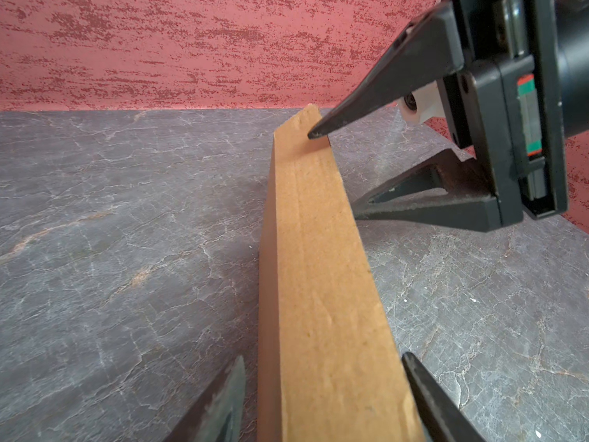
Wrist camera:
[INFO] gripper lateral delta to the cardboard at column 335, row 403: right: 5 millimeters
